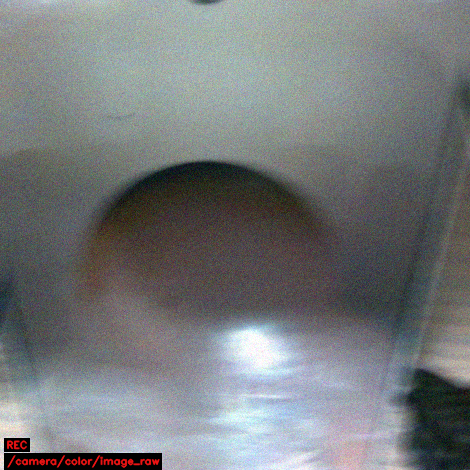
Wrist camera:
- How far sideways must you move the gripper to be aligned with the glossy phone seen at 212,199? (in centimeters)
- 0.3cm to the right
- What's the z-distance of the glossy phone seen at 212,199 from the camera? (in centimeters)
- 7.7cm
